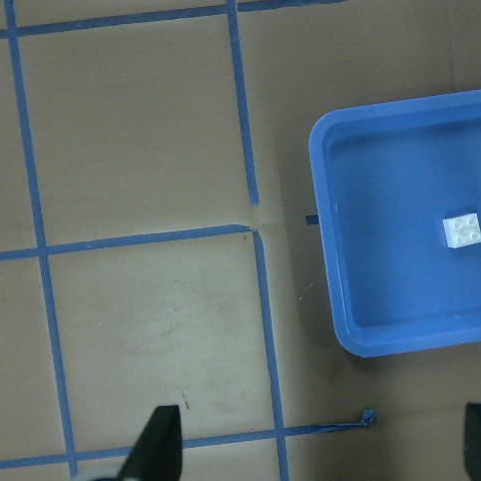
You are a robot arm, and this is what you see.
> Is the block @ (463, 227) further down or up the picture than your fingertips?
up
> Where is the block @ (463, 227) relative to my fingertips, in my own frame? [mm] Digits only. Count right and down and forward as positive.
[175, -37, 346]
